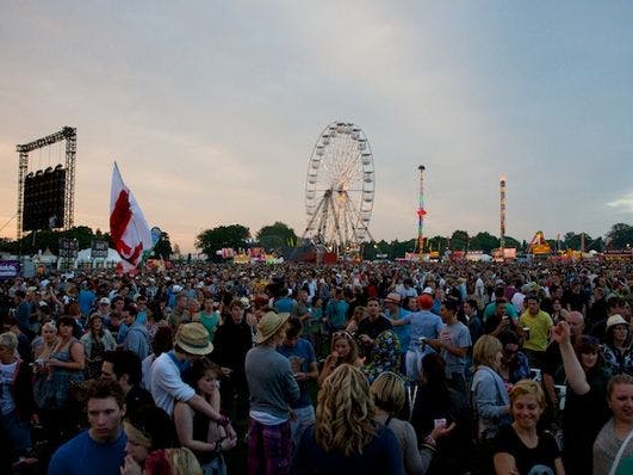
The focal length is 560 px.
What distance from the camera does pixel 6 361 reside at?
18.6 feet

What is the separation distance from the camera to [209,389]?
3946mm

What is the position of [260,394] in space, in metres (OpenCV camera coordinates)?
(-0.45, 1.26, 4.48)

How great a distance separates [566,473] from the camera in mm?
3883

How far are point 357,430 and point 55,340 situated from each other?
4610 mm

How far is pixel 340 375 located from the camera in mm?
2951

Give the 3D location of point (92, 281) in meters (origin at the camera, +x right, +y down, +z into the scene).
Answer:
(-7.79, 1.52, 19.55)

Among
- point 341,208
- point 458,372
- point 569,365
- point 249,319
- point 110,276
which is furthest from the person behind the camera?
point 341,208

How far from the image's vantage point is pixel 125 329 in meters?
8.23

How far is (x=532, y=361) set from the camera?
8.37m

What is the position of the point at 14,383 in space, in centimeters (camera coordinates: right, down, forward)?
(-291, 141, 545)

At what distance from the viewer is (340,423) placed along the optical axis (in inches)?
108

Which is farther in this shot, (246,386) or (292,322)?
(246,386)

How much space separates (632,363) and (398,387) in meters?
3.49

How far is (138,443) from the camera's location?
2.84 meters

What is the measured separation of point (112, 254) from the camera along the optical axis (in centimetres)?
6138

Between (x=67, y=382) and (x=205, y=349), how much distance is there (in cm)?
223

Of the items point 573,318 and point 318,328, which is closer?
point 573,318

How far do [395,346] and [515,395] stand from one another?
2023mm

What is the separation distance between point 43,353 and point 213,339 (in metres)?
2.10

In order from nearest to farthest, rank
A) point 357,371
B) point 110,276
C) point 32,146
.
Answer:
point 357,371
point 110,276
point 32,146

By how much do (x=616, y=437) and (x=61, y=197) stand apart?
36654 mm

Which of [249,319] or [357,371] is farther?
[249,319]
